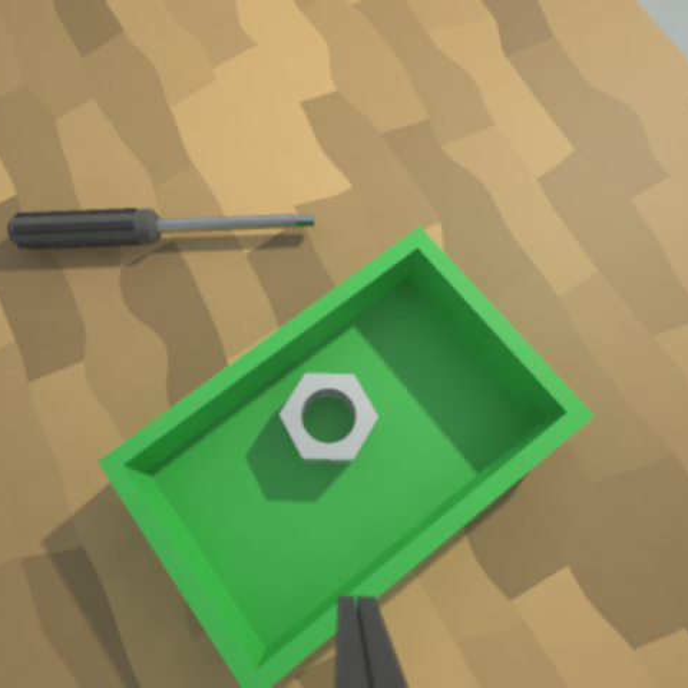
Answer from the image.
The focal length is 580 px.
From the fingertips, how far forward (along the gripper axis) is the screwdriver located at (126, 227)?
about 7.9 inches

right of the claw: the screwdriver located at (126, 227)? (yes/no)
no

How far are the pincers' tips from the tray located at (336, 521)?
about 6.4 inches

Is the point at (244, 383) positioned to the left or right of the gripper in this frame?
left

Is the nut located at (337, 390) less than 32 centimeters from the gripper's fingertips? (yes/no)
yes

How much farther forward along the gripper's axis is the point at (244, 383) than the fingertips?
about 6.2 inches

